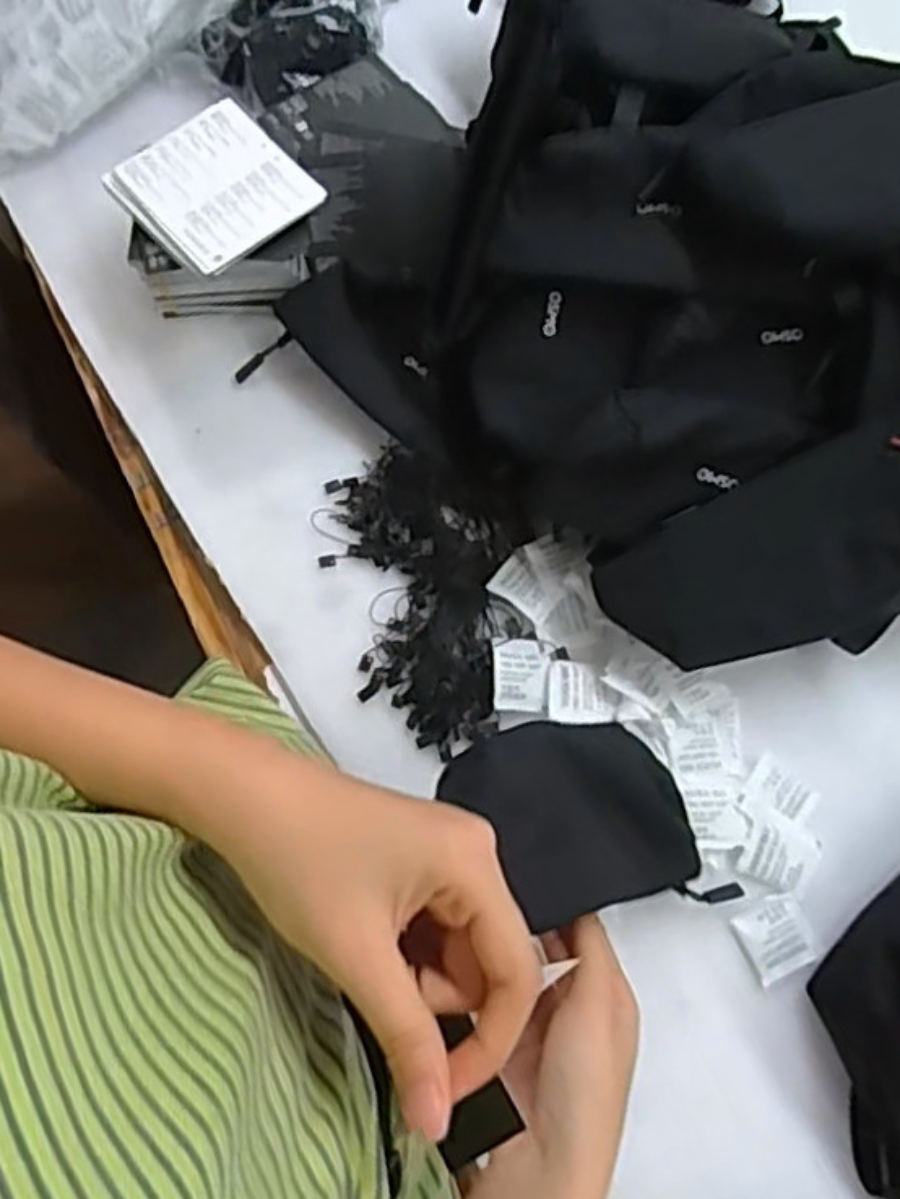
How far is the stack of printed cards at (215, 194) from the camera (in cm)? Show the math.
Edges: (154, 298), (324, 188)
Physical span ~ 13.3 cm
Span in the image = sqrt((324 - 154)**2 + (298 - 188)**2) = 202 px
Focal length ~ 940 px
Distance from the camera = focal length * physical span / span in the image = 940 * 13.3 / 202 = 61.9 cm
